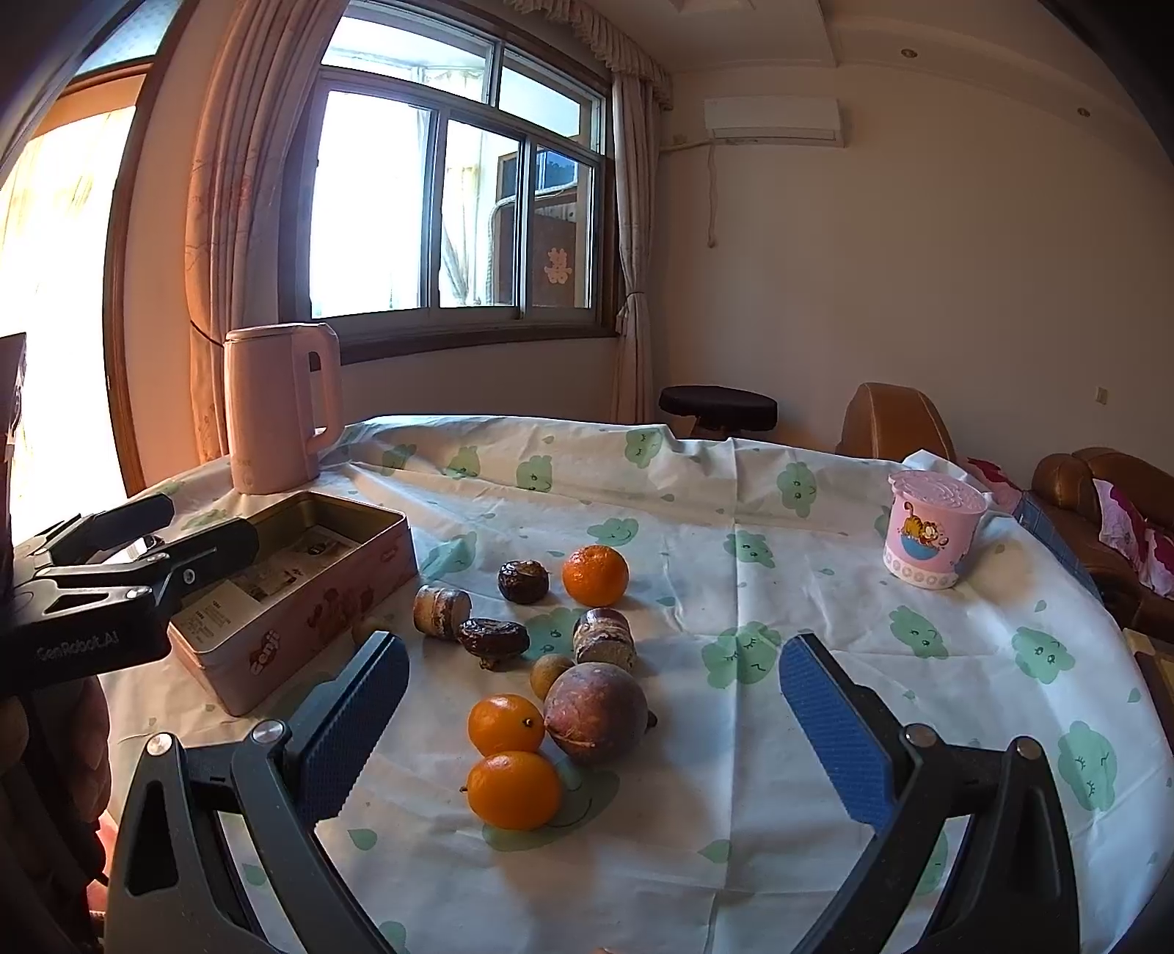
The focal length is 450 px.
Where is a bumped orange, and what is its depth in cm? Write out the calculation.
Position in the image: (593, 571)
Opposite edges: (562, 576), (628, 576)
Size in the image = 628 − 562 = 66 px
True size ≈ 4.5 cm
Depth = focal length × true size / size in the image = 450 × 4.5 / 66 = 30.7 cm
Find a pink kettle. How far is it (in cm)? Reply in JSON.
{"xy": [275, 442], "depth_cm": 46.8}
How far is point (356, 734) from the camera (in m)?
0.076
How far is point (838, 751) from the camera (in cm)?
7.1
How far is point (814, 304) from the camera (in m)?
2.038
